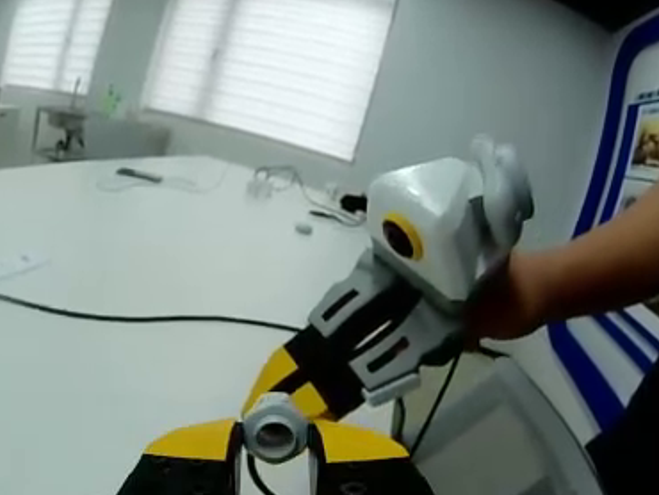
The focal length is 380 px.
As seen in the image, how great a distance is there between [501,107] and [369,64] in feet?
2.995

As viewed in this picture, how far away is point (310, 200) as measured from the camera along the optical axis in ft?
5.655

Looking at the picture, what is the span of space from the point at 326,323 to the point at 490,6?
8.723 feet

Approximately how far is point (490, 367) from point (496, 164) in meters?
0.268

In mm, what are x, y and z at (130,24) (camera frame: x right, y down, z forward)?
(-1674, -2019, 2573)

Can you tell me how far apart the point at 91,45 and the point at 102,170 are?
2.651m

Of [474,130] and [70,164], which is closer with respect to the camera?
[70,164]

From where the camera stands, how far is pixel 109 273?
0.542 metres

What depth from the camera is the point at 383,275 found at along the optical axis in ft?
0.756

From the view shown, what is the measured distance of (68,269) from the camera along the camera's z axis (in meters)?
0.501

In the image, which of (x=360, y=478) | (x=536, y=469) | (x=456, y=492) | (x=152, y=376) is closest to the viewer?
(x=360, y=478)

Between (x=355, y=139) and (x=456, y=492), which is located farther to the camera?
(x=355, y=139)

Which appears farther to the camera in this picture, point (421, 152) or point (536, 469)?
point (421, 152)

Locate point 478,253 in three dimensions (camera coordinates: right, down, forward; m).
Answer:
(0.073, 0.003, 0.174)

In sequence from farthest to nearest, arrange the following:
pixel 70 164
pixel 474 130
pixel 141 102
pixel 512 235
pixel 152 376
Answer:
pixel 141 102 → pixel 474 130 → pixel 70 164 → pixel 152 376 → pixel 512 235

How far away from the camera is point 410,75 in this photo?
2221 millimetres

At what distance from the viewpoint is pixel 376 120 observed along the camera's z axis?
7.671 ft

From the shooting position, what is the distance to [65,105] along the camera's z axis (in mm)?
2801

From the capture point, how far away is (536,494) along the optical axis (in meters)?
0.224

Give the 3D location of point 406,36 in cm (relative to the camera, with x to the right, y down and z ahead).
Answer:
(55.0, -136.8, 216.4)

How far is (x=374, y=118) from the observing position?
2338mm

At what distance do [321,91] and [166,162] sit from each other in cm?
129.8

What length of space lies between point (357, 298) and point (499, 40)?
253.4 cm
